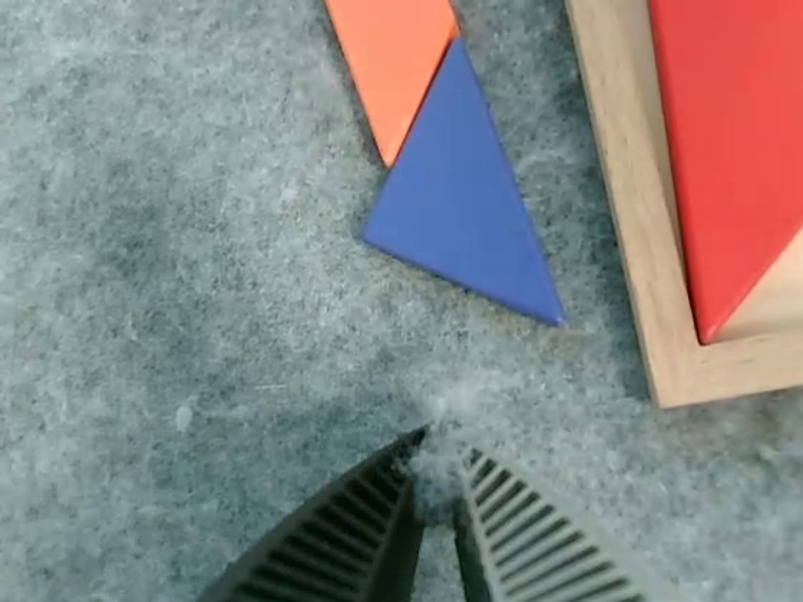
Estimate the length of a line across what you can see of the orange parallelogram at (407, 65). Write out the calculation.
Real span ≈ 2.1 cm
Endpoints: (354, 84), (445, 52)
Span in pixels = √((445 − 354)² + (84 − 52)²) = 96 px
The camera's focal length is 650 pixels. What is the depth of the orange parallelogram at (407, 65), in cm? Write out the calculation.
Depth = focal length × real span ÷ span in pixels = 650 × 2.1 ÷ 96 = 14.2 cm
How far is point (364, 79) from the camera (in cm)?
14.1
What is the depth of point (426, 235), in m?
0.134
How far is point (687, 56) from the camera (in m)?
0.130
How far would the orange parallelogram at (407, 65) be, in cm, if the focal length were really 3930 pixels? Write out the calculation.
Depth = focal length × real span ÷ span in pixels = 3930 × 2.1 ÷ 96 = 86.0 cm
